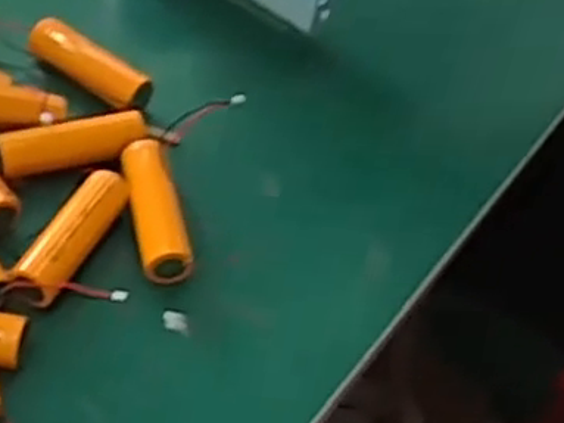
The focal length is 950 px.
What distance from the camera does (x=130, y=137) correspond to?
0.454 m

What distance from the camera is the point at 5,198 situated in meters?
0.418

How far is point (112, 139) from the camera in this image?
1.477 ft

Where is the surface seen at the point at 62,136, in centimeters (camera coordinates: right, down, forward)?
(-10.3, -3.6, 44.2)

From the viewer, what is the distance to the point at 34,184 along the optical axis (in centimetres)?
43.7

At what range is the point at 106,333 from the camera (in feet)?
1.311

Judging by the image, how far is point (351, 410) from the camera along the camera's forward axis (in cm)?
92.7

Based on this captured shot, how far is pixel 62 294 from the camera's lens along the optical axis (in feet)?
1.319

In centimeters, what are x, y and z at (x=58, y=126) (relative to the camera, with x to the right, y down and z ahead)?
(-10.5, -4.1, 44.3)

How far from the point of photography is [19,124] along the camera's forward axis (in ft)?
1.412

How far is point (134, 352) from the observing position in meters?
0.397

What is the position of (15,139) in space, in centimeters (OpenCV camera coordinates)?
(-12.4, -3.4, 43.4)
